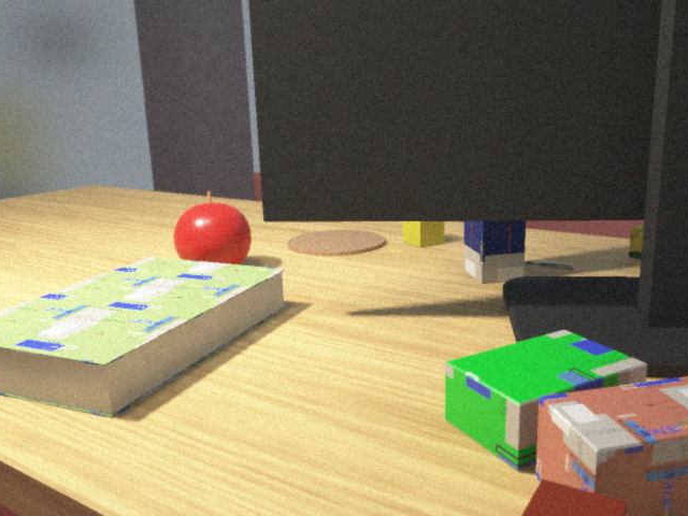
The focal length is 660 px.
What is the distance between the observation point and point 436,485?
0.276 meters

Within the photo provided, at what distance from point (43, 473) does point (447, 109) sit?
30.0 centimetres

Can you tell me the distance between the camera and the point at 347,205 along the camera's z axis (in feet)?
1.461

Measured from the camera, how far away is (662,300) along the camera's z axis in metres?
0.405

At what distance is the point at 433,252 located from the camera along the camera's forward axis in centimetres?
65.4

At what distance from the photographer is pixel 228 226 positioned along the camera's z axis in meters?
0.579

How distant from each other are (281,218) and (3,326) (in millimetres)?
179

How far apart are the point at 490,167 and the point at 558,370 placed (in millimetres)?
164

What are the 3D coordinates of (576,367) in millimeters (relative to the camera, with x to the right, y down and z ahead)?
(109, 51, 308)

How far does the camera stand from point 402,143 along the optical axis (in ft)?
1.409

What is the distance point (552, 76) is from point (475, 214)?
9.8cm

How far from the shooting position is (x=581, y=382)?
29.2 centimetres

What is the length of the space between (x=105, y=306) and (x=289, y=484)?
0.672 feet

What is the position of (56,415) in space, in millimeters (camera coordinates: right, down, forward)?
(-149, 82, 353)

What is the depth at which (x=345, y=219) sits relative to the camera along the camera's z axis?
44.8 centimetres

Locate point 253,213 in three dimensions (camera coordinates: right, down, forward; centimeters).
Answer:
(-12.0, -5.9, 88.7)

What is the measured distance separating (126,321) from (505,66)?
27.8 centimetres

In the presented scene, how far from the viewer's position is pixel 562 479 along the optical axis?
0.253m
